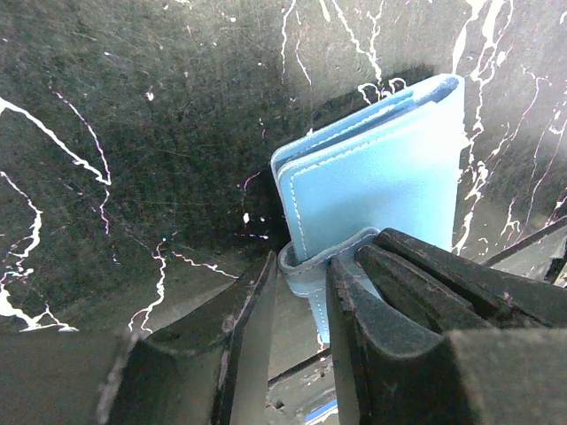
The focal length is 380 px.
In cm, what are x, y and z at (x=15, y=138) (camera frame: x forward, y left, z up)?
(9.1, 6.1, 1.7)

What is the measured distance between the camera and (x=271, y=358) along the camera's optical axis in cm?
19.6

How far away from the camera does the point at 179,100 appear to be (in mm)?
102

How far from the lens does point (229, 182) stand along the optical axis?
0.124m

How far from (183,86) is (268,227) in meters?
0.061

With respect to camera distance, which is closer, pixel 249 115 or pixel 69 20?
pixel 69 20

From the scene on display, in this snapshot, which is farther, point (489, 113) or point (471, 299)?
point (489, 113)

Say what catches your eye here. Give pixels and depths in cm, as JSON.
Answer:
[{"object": "card holder", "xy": [379, 177], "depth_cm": 12.9}]

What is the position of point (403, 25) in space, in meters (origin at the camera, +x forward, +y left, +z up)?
(0.120, -0.039, 0.060)

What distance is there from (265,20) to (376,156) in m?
0.052

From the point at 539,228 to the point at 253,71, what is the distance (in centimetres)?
26.0

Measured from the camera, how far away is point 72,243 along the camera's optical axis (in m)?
0.111

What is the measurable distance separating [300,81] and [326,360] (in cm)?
17.6

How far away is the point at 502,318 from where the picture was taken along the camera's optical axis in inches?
3.87

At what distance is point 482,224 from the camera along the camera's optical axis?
222 millimetres

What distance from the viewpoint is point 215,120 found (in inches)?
4.34

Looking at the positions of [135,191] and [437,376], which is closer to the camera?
[437,376]

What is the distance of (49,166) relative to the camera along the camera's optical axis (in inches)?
3.82
